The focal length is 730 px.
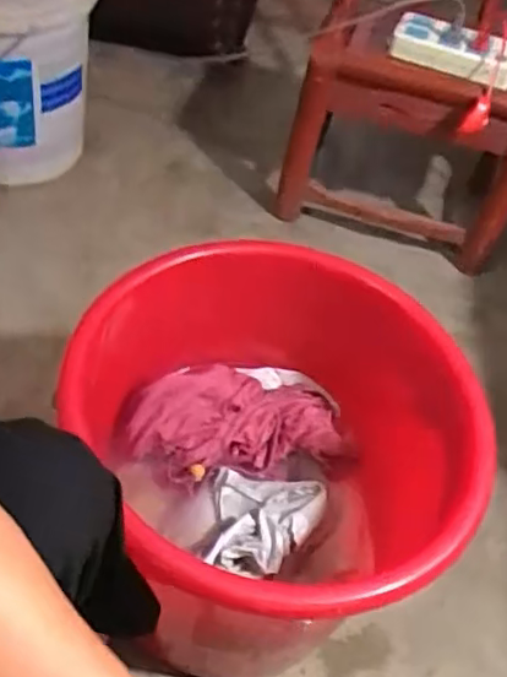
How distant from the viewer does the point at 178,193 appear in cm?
129.6

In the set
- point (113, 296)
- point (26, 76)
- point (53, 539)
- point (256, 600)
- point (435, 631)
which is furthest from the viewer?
point (26, 76)

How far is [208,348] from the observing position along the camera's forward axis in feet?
2.856

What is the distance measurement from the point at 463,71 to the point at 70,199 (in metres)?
0.664

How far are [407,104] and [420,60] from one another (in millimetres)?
62

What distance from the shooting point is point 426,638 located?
0.855 metres

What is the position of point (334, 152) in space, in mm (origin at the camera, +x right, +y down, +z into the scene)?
(165, -380, 1526)

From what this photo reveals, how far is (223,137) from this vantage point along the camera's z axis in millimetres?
1428

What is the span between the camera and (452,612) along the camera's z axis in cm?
88.7

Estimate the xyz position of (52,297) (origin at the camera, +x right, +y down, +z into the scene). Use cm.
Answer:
(-30.8, -6.3, 109.8)

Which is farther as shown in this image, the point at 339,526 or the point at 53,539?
the point at 339,526

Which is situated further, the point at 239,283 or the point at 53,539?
the point at 239,283

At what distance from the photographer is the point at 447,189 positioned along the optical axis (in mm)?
1459

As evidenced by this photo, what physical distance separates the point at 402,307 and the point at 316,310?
10.2 cm

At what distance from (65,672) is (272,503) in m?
0.383

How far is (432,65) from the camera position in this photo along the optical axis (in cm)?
110.3

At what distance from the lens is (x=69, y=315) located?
3.533 feet

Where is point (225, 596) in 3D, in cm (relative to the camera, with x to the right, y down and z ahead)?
(-1.9, 17.6, 49.3)

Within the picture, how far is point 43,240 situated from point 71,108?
8.50 inches

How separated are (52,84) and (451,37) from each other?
0.608m

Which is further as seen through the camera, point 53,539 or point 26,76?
point 26,76

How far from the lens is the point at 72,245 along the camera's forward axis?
1194 millimetres

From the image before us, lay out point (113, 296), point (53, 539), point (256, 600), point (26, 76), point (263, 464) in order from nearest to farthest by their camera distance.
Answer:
point (53, 539)
point (256, 600)
point (113, 296)
point (263, 464)
point (26, 76)
